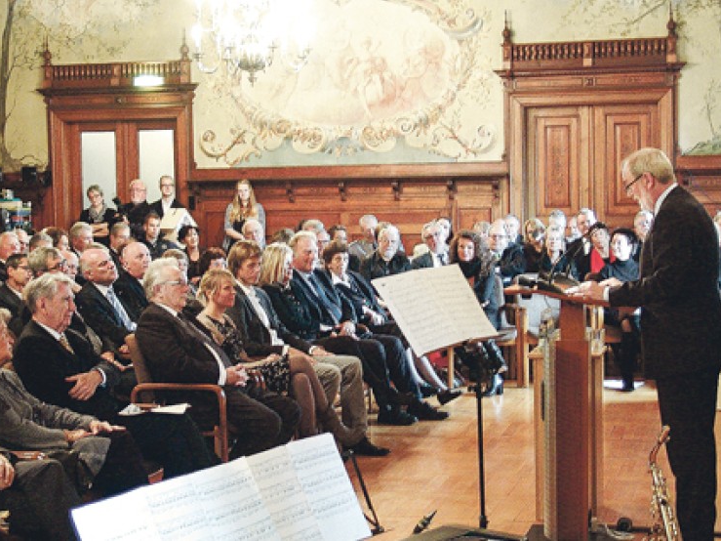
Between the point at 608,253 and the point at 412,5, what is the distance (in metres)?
4.34

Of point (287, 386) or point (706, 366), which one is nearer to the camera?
point (706, 366)

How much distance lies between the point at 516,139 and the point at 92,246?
665cm

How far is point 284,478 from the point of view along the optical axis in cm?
260

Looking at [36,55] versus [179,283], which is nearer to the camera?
[179,283]

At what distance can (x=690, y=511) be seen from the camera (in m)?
4.32

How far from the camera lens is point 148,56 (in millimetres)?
13368

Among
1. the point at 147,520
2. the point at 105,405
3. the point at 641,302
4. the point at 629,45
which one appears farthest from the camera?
the point at 629,45

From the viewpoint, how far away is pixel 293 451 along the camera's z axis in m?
2.67

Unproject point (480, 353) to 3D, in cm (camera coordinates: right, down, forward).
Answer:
(49, 34, 490)

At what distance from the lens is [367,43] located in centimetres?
1291

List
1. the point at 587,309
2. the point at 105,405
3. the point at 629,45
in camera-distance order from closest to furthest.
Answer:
the point at 105,405, the point at 587,309, the point at 629,45

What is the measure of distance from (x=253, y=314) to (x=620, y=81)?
683cm

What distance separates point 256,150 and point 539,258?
3.99 metres

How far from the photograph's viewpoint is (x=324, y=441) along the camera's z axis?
9.06ft

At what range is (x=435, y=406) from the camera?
829 centimetres

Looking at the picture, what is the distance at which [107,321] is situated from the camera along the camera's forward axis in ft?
22.2

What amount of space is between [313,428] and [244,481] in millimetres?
3856

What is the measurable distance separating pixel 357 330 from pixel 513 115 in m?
5.23

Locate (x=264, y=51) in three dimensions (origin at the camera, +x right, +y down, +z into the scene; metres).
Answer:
(-0.85, -1.95, 10.70)

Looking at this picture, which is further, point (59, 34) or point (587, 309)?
point (59, 34)

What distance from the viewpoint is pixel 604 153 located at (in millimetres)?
12606

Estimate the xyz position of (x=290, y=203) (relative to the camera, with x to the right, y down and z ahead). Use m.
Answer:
(-0.77, -0.74, 13.23)
